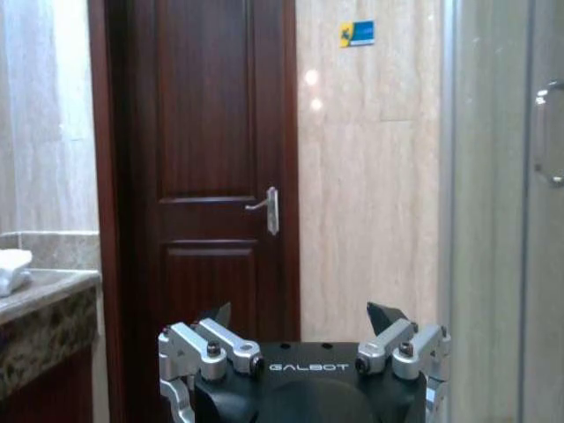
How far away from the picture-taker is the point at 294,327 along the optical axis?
1104mm

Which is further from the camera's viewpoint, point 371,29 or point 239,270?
point 239,270

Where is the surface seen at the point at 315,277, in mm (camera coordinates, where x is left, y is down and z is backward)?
(-120, 182, -1110)

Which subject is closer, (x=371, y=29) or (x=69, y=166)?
(x=371, y=29)

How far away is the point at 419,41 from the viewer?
1037mm

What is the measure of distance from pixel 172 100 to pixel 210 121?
7.30 inches

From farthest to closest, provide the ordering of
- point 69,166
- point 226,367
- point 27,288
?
point 69,166 > point 27,288 > point 226,367

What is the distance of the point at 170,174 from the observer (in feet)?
4.144

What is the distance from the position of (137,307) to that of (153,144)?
560 millimetres

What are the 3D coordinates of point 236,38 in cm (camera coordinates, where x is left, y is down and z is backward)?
(19.9, -55.3, -119.7)

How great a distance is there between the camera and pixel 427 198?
1.054 m

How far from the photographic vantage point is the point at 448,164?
1.005 m

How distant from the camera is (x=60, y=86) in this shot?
3.945 ft

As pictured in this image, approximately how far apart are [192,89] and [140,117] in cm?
25.8

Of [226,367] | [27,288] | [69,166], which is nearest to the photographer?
[226,367]

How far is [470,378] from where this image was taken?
0.987 m

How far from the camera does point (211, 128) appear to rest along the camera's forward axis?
123.1 cm

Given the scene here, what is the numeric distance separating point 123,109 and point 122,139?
101 millimetres

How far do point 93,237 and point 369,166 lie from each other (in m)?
1.139

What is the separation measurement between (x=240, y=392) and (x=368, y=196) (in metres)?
1.024

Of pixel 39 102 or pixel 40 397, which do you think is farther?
pixel 39 102

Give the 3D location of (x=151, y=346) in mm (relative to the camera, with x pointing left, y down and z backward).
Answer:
(616, 461, -1319)

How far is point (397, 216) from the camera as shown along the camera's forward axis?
1067 mm
